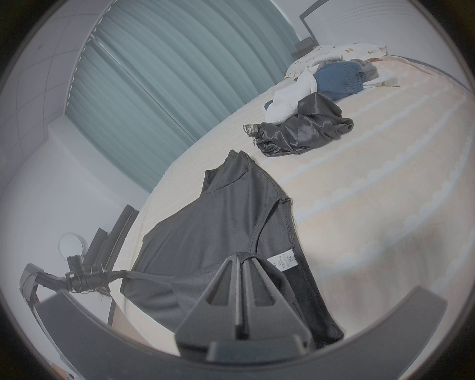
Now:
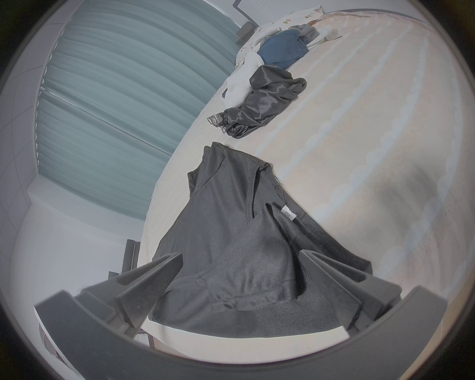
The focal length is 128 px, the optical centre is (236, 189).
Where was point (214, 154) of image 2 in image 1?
[239, 163]
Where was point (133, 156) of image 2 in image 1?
[159, 130]
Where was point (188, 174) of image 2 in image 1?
[207, 171]
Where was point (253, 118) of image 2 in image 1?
[288, 143]
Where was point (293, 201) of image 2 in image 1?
[300, 248]
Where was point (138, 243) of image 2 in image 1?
[136, 212]
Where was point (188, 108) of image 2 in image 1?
[225, 102]
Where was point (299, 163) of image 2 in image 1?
[319, 212]
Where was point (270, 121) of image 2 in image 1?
[305, 152]
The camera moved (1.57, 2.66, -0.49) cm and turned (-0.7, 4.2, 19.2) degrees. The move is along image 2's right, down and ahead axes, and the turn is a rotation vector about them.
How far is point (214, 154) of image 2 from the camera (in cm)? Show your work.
In image 1: (239, 163)
Lens distortion: small
Without the rotation = (239, 163) rotated by (0.7, -4.2, -19.2) degrees = (221, 163)
Shift in y = 163 − 154 = 9 px, too small to triangulate
Depth ≈ 32.4 cm
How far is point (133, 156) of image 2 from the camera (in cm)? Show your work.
In image 1: (159, 130)
Lens distortion: too large to triangulate
Depth ≈ 140.2 cm
